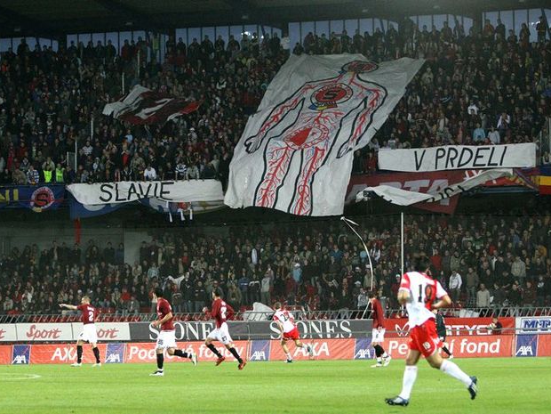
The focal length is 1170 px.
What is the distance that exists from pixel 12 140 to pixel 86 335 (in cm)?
1937

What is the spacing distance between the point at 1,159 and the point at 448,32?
65.5 feet

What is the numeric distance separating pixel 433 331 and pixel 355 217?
28.9 metres

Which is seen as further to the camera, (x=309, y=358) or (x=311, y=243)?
(x=311, y=243)

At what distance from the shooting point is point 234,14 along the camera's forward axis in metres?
55.8

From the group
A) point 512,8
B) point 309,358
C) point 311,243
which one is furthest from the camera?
point 512,8

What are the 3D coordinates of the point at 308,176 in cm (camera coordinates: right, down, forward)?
(123, -112, 4306)

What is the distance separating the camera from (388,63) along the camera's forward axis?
48635 millimetres

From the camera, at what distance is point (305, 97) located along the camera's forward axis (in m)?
47.8

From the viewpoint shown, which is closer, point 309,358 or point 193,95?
point 309,358

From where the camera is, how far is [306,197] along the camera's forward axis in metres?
42.8

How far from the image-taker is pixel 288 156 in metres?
44.0

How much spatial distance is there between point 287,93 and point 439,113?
21.7 ft

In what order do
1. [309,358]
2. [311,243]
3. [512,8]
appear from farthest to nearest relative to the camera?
[512,8], [311,243], [309,358]

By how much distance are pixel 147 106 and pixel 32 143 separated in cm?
542

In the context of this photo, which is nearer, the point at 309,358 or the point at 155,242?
the point at 309,358

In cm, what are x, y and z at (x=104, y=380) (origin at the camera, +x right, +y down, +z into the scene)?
(-373, 378, 2545)

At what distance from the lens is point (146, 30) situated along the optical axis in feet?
189

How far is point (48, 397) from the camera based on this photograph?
1964 cm

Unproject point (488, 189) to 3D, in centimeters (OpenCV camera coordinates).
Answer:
(788, -66, 4315)

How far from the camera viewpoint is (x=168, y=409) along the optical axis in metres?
16.3

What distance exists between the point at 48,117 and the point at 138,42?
661 centimetres

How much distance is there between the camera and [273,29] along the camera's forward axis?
5738 cm
